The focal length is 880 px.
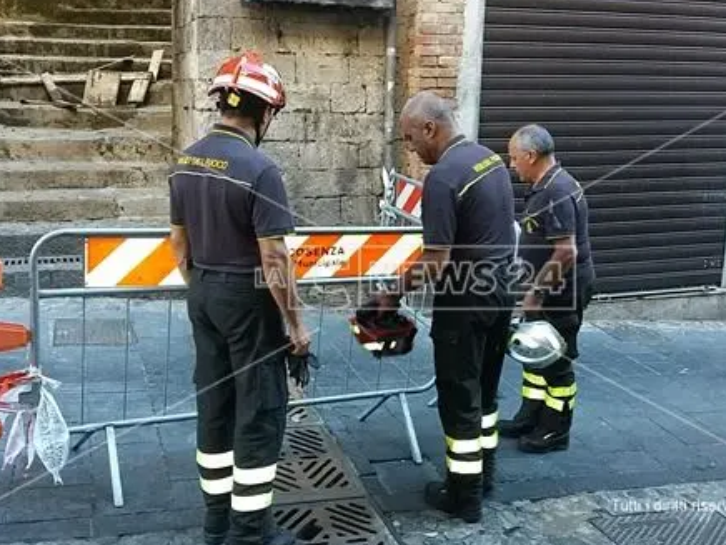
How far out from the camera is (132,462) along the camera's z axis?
4.52 m

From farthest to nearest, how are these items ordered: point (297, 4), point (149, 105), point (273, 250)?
point (149, 105) → point (297, 4) → point (273, 250)

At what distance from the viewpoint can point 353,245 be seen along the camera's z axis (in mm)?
4562

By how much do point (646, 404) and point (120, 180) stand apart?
5279mm

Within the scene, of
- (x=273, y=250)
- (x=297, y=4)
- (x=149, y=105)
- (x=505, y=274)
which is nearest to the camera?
(x=273, y=250)

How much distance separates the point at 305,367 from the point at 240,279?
48 cm

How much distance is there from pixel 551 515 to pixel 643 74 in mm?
5048

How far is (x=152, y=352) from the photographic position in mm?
6233

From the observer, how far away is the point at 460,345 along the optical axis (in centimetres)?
400

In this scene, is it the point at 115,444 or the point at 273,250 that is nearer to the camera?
the point at 273,250

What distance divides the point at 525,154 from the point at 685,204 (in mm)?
4179

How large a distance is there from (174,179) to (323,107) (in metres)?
3.93

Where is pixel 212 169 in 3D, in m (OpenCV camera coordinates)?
(-0.58, -0.40, 3.47)

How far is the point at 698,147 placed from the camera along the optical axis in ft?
27.0

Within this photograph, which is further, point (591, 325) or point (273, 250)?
point (591, 325)

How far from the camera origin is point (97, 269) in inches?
161

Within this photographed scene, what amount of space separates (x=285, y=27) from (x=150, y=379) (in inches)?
122

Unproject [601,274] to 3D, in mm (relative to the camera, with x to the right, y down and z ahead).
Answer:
(2230, 15, 8149)

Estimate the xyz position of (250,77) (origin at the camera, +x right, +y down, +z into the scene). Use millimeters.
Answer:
(-439, -764, 3508)

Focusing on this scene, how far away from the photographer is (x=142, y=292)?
4.21 metres

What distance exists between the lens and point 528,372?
508 cm

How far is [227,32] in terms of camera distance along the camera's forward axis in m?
7.04
